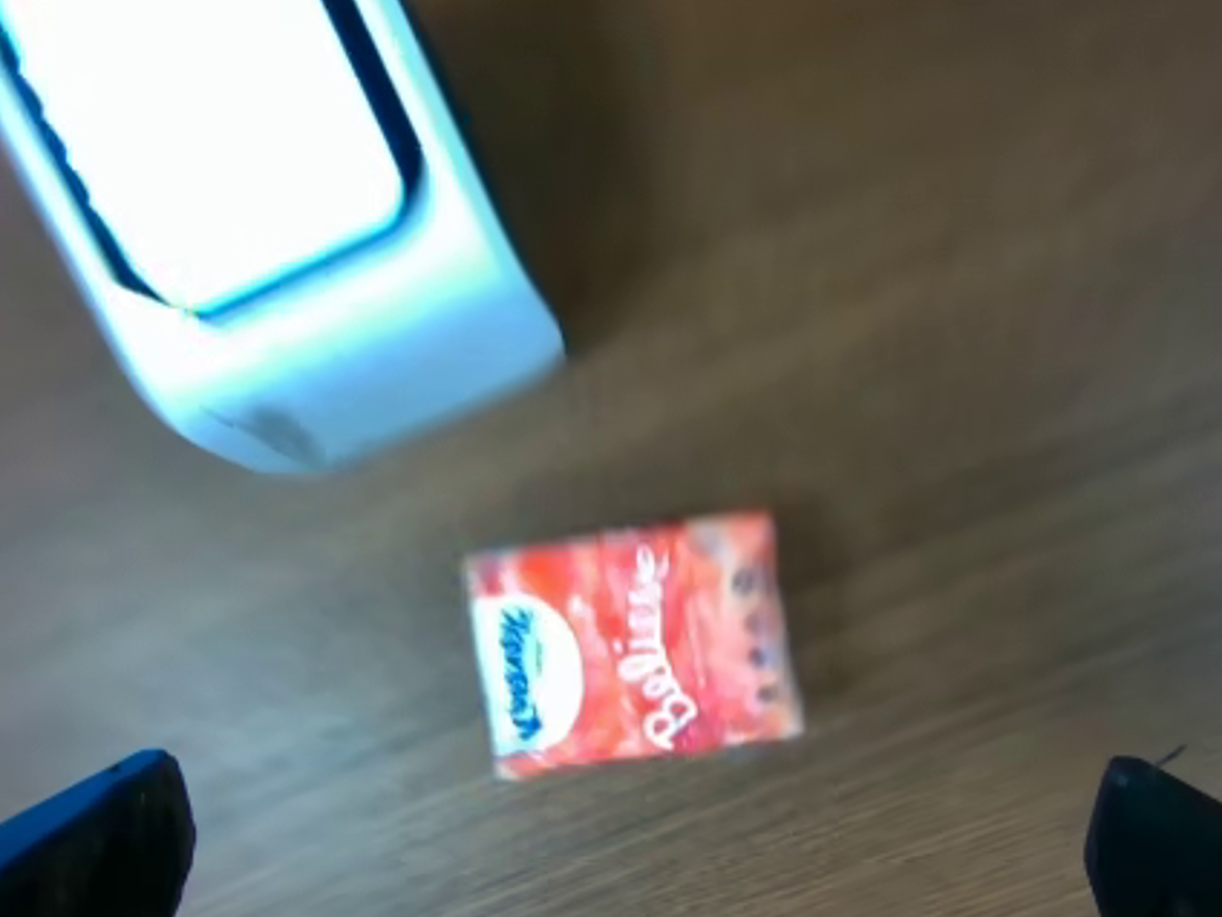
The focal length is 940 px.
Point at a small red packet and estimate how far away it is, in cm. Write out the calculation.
Location: (635, 641)
Endpoints: (479, 669), (784, 621)
Size in the image = sqrt((784 - 479)^2 + (669 - 621)^2) = 309 px
Actual size ≈ 7.1 cm
Depth = focal length * actual size / size in the image = 940 * 7.1 / 309 = 21.6 cm
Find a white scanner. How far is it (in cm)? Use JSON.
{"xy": [234, 185], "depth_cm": 19.5}
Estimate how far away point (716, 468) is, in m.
0.246
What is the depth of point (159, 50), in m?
0.190
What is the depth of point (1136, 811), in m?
0.086
